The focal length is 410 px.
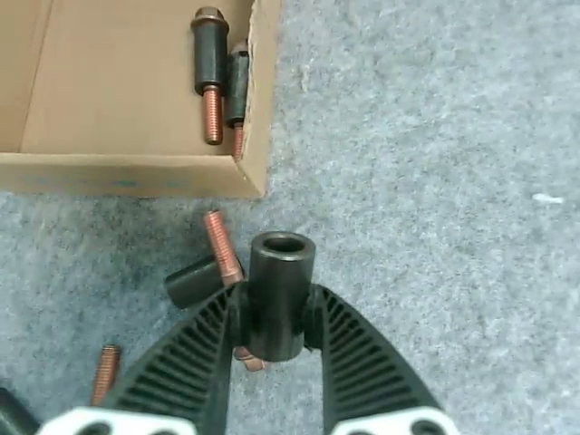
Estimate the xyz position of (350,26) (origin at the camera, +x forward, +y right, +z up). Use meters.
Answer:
(0.225, 0.027, 0.105)

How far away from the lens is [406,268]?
0.193 meters

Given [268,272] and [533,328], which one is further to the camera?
[533,328]

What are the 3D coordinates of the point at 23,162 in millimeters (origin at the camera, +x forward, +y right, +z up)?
(177, -120, 24)

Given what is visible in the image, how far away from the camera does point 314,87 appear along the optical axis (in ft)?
0.724

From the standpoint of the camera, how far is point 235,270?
0.601 ft

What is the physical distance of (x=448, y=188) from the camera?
0.198 m

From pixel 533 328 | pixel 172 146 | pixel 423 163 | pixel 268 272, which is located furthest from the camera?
pixel 172 146

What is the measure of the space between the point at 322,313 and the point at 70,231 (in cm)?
17.6

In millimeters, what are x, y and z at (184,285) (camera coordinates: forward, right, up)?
(194, -55, -32)

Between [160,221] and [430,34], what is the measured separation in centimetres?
17.4

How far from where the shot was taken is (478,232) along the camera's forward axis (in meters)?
0.192

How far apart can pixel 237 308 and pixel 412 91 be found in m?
0.152

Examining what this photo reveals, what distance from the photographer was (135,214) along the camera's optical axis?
222mm

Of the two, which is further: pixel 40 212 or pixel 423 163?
pixel 40 212

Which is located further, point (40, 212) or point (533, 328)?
point (40, 212)

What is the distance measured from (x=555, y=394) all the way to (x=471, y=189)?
95 mm

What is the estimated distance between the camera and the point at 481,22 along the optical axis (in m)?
0.214

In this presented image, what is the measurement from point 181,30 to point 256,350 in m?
0.200

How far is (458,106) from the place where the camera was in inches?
8.11

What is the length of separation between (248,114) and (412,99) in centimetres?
9.1

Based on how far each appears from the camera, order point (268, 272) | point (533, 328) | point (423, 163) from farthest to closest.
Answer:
point (423, 163) > point (533, 328) > point (268, 272)

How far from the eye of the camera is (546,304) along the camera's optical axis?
0.593ft
